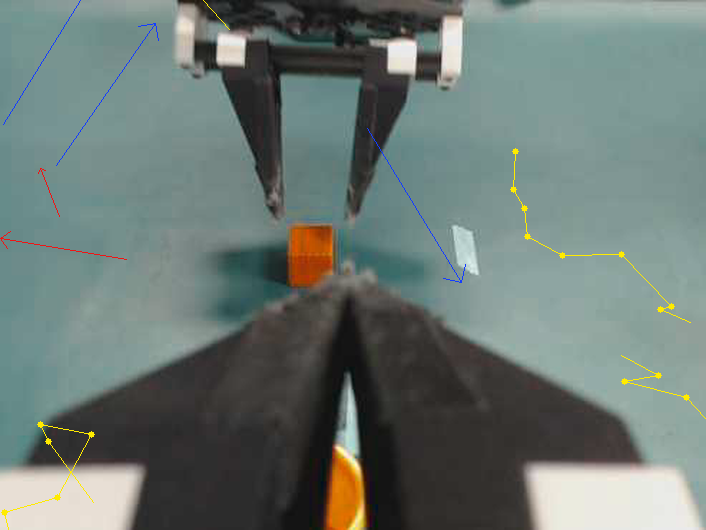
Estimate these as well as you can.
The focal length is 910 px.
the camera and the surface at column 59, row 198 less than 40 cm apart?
no
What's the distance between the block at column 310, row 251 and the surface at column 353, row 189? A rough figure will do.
About 6 cm, straight-line.
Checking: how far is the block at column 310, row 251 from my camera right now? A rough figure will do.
About 51 cm.
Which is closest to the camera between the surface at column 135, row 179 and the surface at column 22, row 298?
The surface at column 22, row 298, by the look of it.
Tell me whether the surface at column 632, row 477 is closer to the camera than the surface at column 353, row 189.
yes
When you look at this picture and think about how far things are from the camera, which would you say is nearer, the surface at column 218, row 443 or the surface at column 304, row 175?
The closer one is the surface at column 218, row 443.
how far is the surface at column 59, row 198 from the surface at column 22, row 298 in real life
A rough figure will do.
Close to 9 cm.
